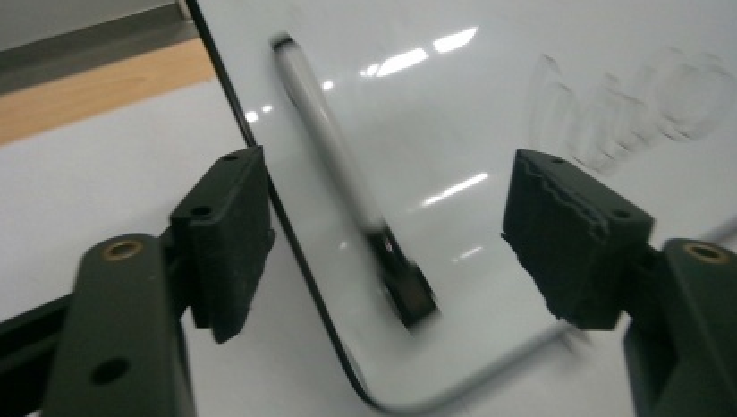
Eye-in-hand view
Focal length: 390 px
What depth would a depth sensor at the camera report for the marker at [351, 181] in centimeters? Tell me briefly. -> 15.2cm or so.
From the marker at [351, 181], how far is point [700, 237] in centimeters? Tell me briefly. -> Roughly 20.0cm in a straight line.
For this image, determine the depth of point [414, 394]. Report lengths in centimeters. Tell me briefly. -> 16.8cm, roughly.
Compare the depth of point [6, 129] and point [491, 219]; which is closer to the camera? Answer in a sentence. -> I'd say point [491, 219].
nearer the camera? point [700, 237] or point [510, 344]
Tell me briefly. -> Point [510, 344], I think.
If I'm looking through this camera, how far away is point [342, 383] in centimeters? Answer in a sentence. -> Its depth is about 20.3cm.
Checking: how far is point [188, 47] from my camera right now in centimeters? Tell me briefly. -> Approximately 36.5cm.
